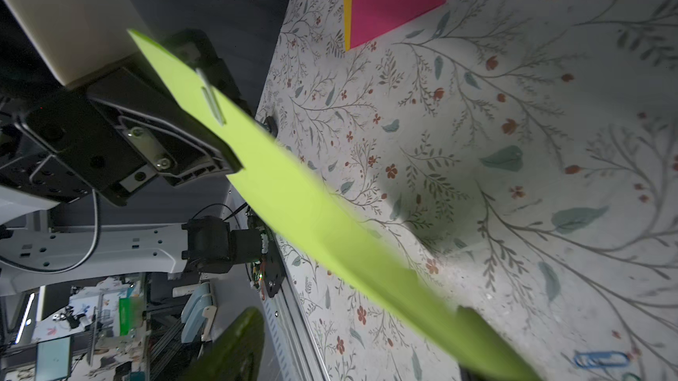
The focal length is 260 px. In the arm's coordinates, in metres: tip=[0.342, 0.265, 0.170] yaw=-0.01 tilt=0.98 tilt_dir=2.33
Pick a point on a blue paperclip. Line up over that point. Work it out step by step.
Blue paperclip: pixel (589, 360)
Going straight down, the gripper lands at: (512, 270)
Offset right in the image ≈ 0.040 m
Offset up in the image ≈ -0.047 m
Image right, in the arm's axes = (cos(yaw), sin(yaw)) = (cos(-0.01), sin(-0.01)) = (1.000, -0.010)
Image up, in the arm's axes = (-sin(yaw), cos(yaw)) = (0.010, 1.000)
Move = offset right · image right + offset up · image up = 0.040 · (1.000, -0.010) + (-0.047) · (0.010, 1.000) = (0.040, -0.047) m
Goal = tip + move = (0.342, 0.265) + (0.040, -0.047) = (0.382, 0.218) m
Distance to move = √(0.040² + (-0.047)²) = 0.062 m
Lined up before moving (within 0.02 m)? 0.062 ≥ 0.02, so no
